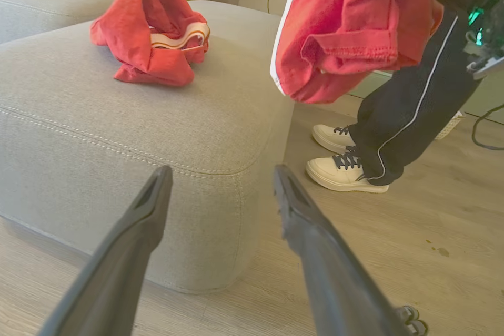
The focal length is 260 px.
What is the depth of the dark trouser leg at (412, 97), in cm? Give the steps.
Real size: about 17.3 cm
Edge pixels: (391, 77), (443, 126)
Size in pixels = sqrt((443 - 391)^2 + (126 - 77)^2) = 71 px
Depth = focal length * real size / size in pixels = 260 * 17.3 / 71 = 63.4 cm
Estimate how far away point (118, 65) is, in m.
0.398
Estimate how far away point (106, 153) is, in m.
0.304
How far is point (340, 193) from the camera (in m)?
0.819
